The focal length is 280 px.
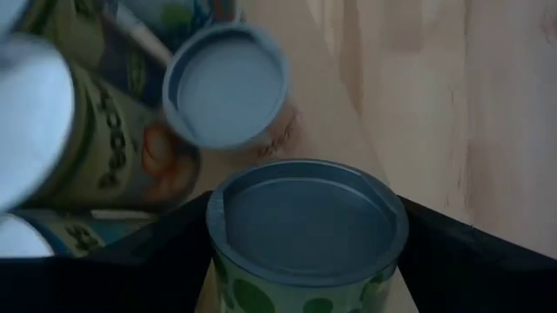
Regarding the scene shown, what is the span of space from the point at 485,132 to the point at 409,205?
0.272 m

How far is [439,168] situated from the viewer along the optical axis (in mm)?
297

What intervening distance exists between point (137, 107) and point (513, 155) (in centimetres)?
34.4

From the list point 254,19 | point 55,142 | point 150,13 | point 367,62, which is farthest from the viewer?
point 367,62

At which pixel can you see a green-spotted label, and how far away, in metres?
[287,299], 0.067 metres

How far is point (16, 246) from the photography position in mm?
90

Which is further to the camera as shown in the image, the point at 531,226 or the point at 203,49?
the point at 531,226

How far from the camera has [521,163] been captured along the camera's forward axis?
0.929ft

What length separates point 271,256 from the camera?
86mm

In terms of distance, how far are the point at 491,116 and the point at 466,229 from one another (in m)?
0.292

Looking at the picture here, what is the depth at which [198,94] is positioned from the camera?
0.472ft

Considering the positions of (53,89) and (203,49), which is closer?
(53,89)

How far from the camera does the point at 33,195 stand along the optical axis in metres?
0.095

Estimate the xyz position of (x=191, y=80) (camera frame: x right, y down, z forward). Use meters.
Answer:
(-0.046, -0.041, 0.147)

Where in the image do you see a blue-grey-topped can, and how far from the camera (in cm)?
(228, 83), 14.2 cm

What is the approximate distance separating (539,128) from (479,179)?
82 millimetres

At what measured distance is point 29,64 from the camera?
108 millimetres

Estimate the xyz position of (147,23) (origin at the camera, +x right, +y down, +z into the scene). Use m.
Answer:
(-0.073, -0.075, 0.154)

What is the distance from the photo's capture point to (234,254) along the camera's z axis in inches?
2.84
